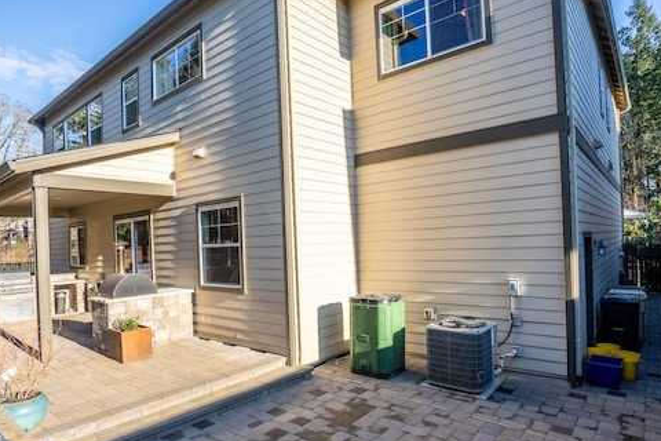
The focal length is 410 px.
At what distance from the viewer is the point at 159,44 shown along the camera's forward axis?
806 centimetres

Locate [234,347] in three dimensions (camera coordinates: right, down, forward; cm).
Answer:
(-146, 194, 609)

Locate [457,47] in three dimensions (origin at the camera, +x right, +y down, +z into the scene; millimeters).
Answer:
(1712, -2341, 5918)

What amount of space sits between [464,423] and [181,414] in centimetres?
275

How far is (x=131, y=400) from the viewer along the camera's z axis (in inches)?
159

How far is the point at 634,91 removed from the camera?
24.5m

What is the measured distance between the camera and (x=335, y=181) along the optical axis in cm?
648

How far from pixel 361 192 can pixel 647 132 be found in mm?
25122

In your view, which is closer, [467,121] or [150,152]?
[467,121]

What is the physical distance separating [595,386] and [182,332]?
5833 mm

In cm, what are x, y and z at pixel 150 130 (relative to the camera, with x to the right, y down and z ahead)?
(-368, -183, 832)

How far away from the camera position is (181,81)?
25.0ft

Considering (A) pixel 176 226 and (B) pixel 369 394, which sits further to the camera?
(A) pixel 176 226

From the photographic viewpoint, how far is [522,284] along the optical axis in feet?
17.2

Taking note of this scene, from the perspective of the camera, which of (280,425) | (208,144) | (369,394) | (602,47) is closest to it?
(280,425)

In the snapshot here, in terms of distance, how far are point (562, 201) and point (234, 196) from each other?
4372mm

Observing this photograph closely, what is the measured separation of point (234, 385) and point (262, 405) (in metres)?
0.54

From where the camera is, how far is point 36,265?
17.1 ft

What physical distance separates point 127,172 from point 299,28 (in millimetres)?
3537

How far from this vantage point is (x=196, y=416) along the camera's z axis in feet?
12.9

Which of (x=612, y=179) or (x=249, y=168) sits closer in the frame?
(x=249, y=168)

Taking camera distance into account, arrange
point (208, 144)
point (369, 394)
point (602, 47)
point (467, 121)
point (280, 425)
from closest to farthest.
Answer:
point (280, 425), point (369, 394), point (467, 121), point (208, 144), point (602, 47)

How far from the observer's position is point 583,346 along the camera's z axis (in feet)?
17.9
